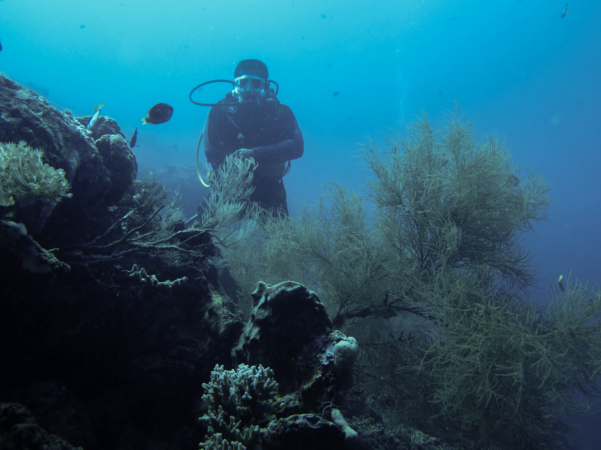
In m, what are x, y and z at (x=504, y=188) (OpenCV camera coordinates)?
(3.57, -0.65, 4.46)

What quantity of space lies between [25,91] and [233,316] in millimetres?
3884

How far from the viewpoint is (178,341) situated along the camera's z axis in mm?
2788

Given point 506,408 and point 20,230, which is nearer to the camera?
point 20,230

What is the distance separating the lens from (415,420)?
16.3 feet

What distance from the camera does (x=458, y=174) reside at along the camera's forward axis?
14.3ft

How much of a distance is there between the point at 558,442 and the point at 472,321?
10.5 metres

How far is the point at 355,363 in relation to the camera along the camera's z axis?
373cm

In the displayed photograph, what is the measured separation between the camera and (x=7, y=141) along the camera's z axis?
266 cm

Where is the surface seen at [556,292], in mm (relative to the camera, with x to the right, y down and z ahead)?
(3500, 910, 3517)

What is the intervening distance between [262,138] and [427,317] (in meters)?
6.52

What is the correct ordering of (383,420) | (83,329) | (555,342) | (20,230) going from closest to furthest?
(20,230) < (83,329) < (555,342) < (383,420)

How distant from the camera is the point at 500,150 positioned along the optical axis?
4.54 m

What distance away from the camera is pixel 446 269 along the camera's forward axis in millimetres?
4202

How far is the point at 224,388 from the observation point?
2112 mm

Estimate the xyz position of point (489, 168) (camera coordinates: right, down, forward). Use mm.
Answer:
(3242, -973, 4359)

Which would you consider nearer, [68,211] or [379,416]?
[68,211]

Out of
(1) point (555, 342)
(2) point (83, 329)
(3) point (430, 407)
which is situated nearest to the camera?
(2) point (83, 329)

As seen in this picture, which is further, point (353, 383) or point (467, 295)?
point (467, 295)

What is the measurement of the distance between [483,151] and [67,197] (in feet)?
19.7

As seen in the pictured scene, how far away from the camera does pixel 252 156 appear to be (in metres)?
6.62

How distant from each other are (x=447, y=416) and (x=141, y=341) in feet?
13.8

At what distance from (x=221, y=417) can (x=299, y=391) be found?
61 cm
